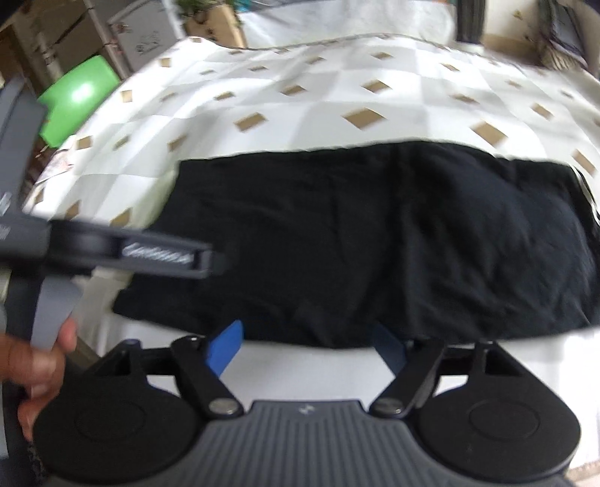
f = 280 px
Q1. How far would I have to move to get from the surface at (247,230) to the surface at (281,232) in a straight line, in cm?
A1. 3.5

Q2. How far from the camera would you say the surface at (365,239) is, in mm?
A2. 228

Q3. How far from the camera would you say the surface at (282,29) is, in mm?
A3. 1201

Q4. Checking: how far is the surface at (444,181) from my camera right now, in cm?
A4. 21.8

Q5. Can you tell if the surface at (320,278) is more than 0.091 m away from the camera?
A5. Yes

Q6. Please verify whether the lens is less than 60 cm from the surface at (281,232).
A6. Yes

